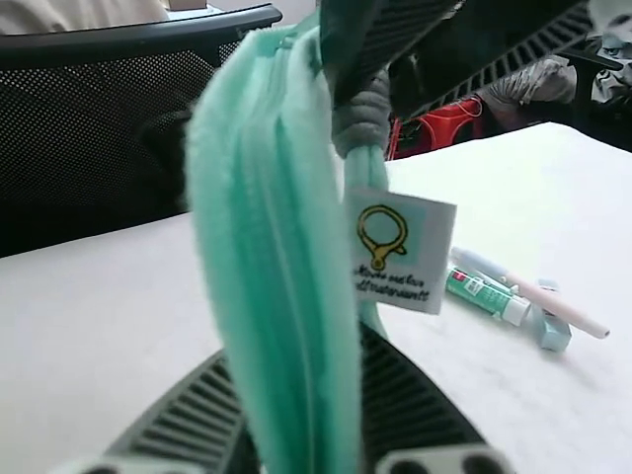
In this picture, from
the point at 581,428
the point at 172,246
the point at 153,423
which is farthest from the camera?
the point at 172,246

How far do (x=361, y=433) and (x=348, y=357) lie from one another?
0.049 ft

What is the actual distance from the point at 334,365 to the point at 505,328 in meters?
0.28

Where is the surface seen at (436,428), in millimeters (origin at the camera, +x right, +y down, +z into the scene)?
(23, 36, 86)

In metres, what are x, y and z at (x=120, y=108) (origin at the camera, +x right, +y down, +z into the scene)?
(-0.220, -0.147, 0.503)

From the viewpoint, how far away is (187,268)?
0.37 m

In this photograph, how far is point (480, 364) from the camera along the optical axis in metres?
0.30

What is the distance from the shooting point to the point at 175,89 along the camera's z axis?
523 millimetres

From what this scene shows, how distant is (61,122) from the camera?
0.49 metres

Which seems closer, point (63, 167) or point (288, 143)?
point (288, 143)

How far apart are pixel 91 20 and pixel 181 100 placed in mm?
120

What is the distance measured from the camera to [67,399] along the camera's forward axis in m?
0.27

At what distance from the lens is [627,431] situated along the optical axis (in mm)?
261

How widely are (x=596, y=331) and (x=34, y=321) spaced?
38.9 cm

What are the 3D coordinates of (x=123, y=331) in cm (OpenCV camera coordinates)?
(-13.5, 6.4, 31.3)

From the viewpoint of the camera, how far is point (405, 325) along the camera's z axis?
33.6 cm

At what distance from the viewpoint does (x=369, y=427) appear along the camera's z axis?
0.09 m

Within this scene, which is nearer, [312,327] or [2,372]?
[312,327]

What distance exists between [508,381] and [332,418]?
0.24 meters

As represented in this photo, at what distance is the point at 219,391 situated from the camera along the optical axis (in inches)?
3.77

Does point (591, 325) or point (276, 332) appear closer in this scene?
point (276, 332)

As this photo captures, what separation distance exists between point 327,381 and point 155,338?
0.808ft

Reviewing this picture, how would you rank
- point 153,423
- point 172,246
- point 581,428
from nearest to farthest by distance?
point 153,423 < point 581,428 < point 172,246
